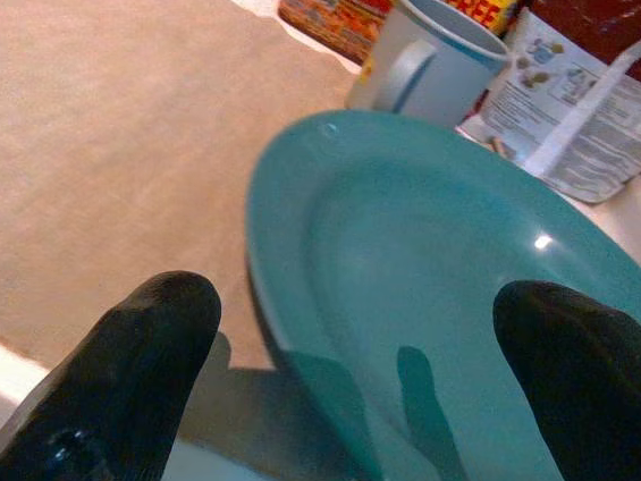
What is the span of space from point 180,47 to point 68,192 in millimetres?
149

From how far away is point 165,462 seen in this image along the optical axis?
76 mm

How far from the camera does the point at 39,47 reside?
22.5 cm

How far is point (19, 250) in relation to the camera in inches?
5.88

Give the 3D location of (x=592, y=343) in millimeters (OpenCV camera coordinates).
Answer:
(43, 16, 71)

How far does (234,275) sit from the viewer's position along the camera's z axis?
0.583 feet

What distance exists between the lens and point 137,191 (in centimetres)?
18.9

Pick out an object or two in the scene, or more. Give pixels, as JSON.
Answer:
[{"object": "plate", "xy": [440, 307]}]

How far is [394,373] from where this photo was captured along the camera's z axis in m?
0.161

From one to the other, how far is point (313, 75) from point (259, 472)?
282mm

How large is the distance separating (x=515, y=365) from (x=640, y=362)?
0.030m

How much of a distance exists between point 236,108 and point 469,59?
5.53 inches

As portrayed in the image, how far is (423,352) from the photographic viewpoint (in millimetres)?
175

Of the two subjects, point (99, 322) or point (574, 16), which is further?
point (574, 16)

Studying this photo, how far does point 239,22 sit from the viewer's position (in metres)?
0.346

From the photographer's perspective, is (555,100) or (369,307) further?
(555,100)

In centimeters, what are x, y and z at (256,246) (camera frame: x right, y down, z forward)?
(-2.1, 0.2, 15.2)
